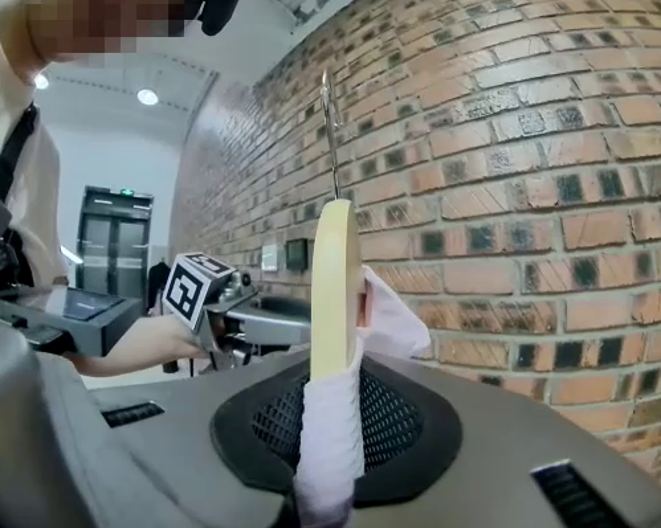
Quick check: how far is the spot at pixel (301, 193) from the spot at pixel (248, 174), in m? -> 0.534 m or so.
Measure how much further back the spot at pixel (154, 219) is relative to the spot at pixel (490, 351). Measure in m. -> About 2.790 m.
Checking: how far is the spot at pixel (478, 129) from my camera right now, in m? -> I'd say 0.281 m.
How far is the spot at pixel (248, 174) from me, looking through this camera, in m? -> 0.989 m from the camera.
